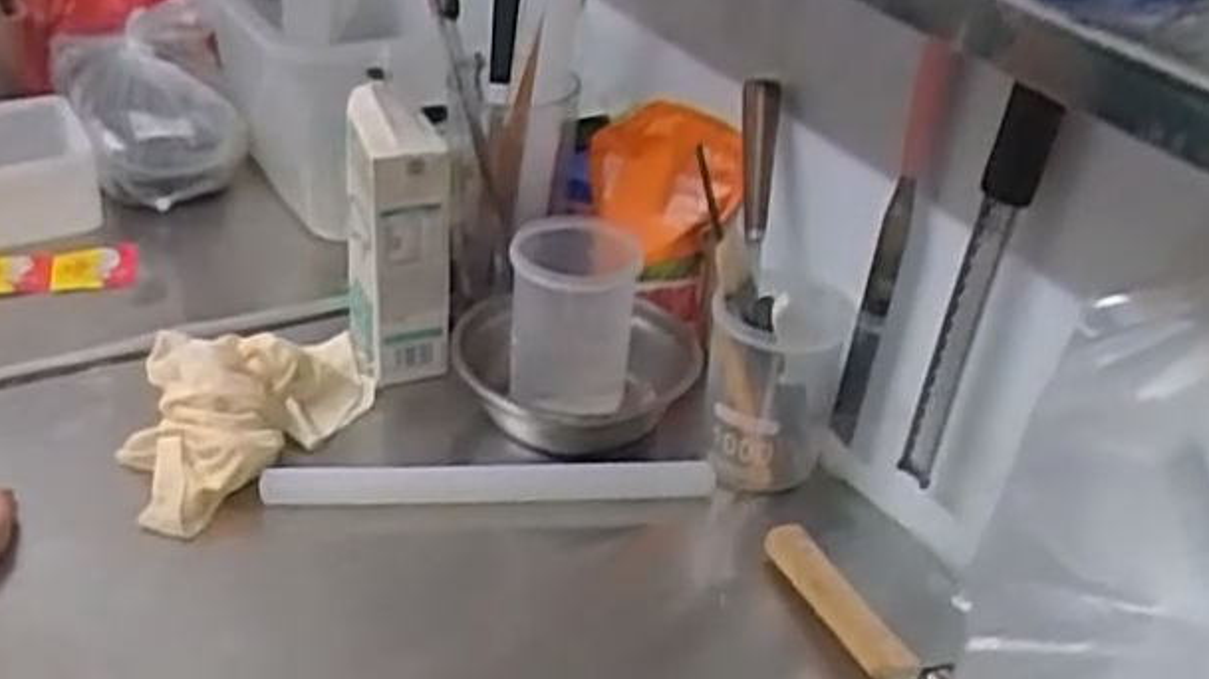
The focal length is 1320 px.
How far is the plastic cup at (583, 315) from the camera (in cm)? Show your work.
Edge pixels: (575, 216), (575, 415)
Physical size across the view ~ 15.5 cm
Size in pixels = 415 - 216 = 199 px
Depth = focal length * physical size / size in pixels = 1320 * 15.5 / 199 = 102.8 cm
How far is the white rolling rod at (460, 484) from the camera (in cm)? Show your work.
Edge pixels: (259, 489), (714, 478)
Physical size across the view ~ 33.3 cm
Size in pixels = sqrt((714 - 259)**2 + (489 - 478)**2) = 455 px
Depth = focal length * physical size / size in pixels = 1320 * 33.3 / 455 = 96.6 cm
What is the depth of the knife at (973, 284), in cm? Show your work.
Edge pixels: (1042, 93), (907, 475)
Physical size across the view ~ 24.5 cm
Size in pixels = sqrt((1042 - 907)**2 + (475 - 93)**2) = 405 px
Depth = focal length * physical size / size in pixels = 1320 * 24.5 / 405 = 79.9 cm
